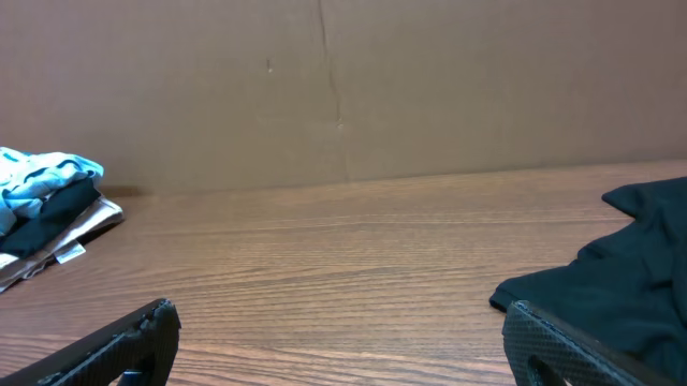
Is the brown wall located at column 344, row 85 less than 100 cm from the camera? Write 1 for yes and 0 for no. 1
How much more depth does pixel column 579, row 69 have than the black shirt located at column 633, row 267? Pixel column 579, row 69 is 17.5 cm farther back.
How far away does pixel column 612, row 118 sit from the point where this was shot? The depth is 53.2 cm.
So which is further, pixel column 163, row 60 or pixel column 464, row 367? My answer is pixel column 163, row 60.
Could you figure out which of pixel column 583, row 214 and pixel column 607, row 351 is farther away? It would be pixel column 583, row 214.
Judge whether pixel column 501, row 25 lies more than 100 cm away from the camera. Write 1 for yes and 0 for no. 0
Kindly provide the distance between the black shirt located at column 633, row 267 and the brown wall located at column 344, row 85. I get 44.1 cm.
